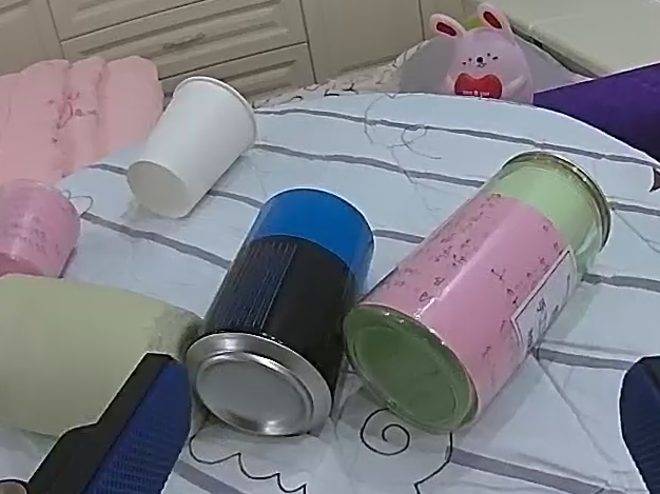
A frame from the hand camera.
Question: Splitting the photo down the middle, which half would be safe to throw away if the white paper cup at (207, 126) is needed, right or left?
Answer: Right.

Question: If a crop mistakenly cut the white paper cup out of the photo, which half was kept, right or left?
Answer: Right.

